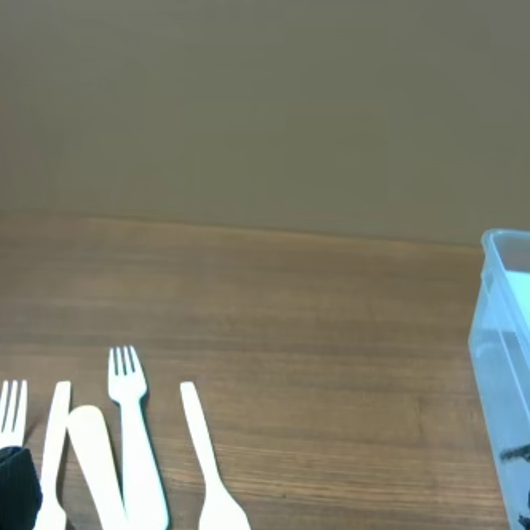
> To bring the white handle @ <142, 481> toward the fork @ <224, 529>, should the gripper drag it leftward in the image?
no
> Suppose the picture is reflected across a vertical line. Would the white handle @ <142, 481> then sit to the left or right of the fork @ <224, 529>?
right
